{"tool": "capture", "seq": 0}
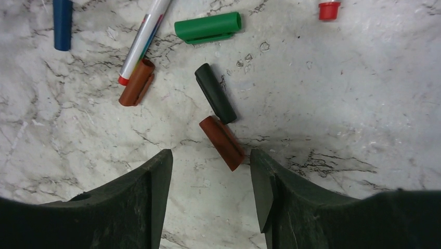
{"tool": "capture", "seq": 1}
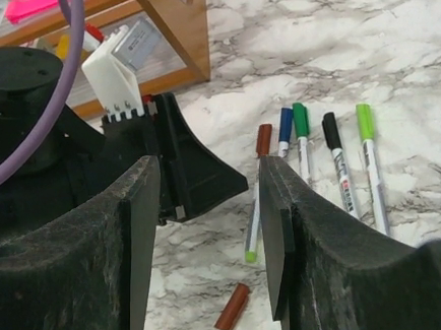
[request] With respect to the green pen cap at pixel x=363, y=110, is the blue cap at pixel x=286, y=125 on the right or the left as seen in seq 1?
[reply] left
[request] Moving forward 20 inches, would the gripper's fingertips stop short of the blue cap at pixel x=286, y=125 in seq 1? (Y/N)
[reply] N
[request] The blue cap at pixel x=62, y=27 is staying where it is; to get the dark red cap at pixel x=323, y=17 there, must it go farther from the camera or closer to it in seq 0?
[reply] farther
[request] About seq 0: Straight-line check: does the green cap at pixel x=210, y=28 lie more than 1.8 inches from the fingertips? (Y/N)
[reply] Y
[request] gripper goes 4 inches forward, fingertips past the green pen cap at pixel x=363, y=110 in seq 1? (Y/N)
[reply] N
